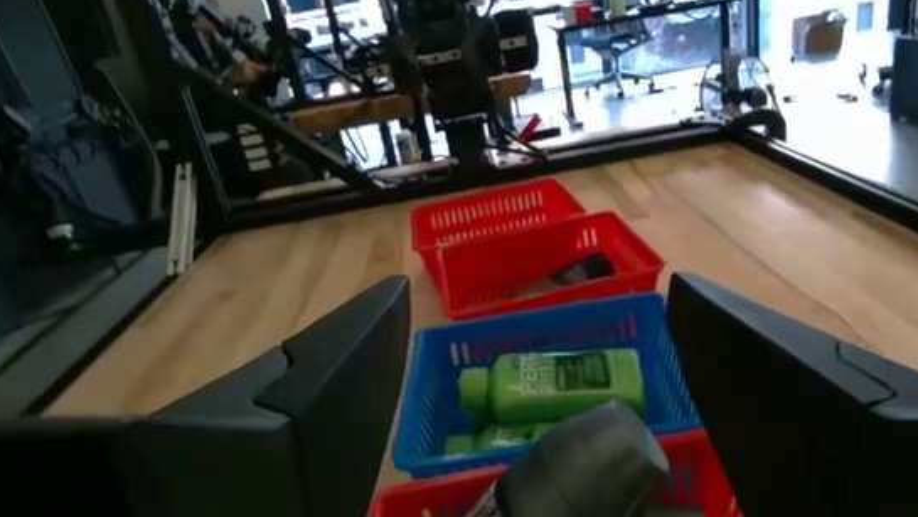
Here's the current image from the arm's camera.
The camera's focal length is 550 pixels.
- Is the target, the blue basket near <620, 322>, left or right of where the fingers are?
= right
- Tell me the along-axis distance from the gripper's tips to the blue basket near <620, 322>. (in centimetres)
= 19.9
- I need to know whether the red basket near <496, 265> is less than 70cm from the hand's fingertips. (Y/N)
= Y
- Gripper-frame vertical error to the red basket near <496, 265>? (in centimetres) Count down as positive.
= 14.6
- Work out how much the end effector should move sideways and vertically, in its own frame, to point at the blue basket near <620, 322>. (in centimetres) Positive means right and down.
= 6.4, 12.8
